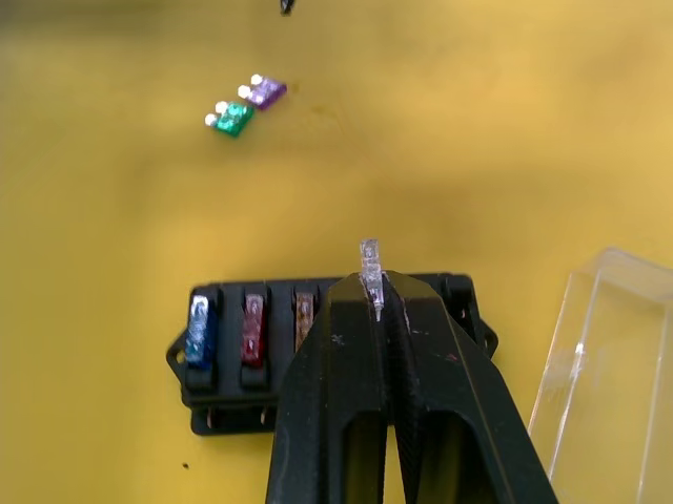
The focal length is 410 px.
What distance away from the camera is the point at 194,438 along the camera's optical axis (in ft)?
0.410

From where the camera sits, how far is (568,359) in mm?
136

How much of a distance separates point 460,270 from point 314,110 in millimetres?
96

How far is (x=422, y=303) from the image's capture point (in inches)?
2.96

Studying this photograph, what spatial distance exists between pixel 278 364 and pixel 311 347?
52 mm

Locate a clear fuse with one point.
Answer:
(369, 266)

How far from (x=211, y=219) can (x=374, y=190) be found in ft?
0.215

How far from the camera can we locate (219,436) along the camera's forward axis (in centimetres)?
12.6

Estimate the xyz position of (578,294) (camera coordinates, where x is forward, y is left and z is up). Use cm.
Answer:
(14.7, -8.6, -1.6)

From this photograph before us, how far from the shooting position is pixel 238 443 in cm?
12.6

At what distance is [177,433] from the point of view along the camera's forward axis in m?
0.125

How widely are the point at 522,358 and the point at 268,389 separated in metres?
0.083

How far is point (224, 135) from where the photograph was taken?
0.177m

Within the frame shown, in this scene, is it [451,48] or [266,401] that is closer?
[266,401]

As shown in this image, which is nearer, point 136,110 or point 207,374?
point 207,374

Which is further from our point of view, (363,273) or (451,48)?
(451,48)

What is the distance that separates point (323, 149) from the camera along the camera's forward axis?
17.6cm

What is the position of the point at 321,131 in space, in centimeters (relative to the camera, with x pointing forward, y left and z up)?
(18.1, 0.8, 5.2)
